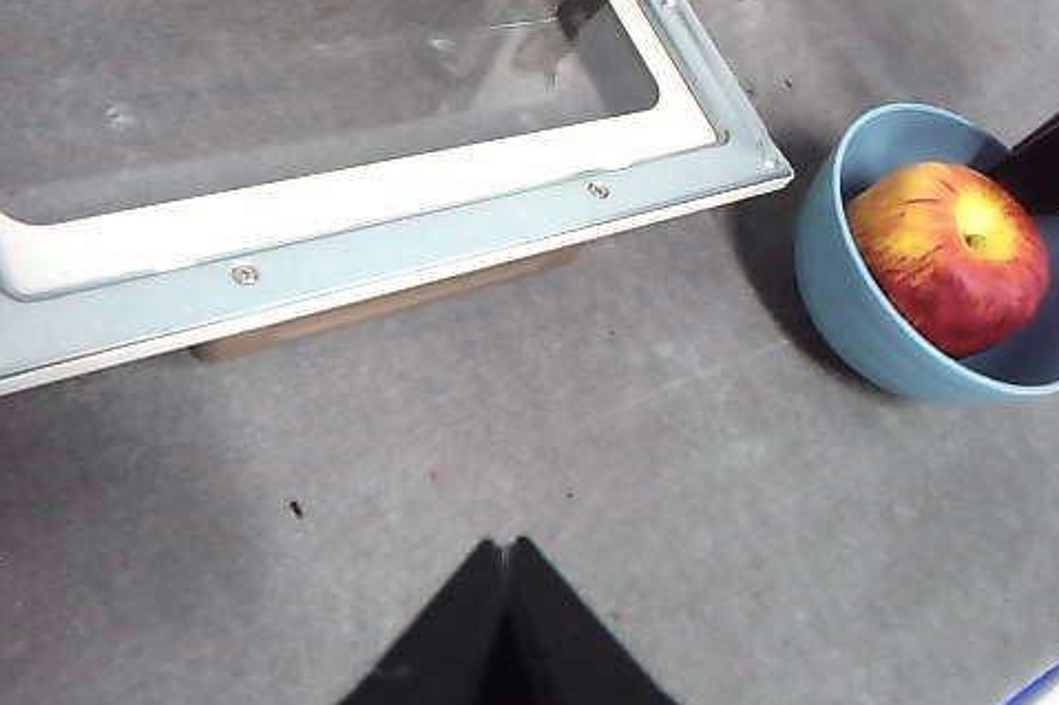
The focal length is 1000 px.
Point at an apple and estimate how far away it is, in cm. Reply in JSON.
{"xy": [949, 246], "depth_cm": 35.1}
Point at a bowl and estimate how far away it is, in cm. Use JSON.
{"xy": [1049, 354], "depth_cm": 37.0}
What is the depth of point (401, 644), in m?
0.095
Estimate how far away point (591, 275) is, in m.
0.368
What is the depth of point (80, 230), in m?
0.258
